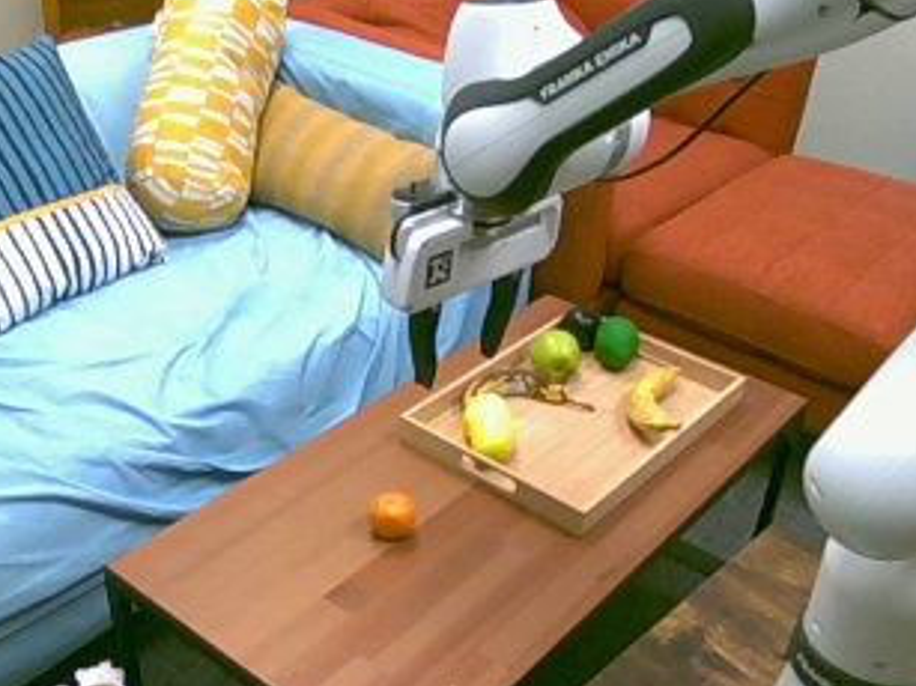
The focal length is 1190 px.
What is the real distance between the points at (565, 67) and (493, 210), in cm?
12.3
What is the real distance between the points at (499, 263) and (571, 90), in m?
0.288
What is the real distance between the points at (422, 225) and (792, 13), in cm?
35.3
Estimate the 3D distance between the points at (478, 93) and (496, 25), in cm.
10.1
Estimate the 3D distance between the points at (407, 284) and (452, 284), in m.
0.058
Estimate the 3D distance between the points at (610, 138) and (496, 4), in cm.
14.0
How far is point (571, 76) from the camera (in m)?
0.802
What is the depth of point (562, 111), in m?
0.815
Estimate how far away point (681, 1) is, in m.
0.743
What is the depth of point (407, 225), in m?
0.994
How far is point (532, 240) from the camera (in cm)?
110.0
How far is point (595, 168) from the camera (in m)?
0.909
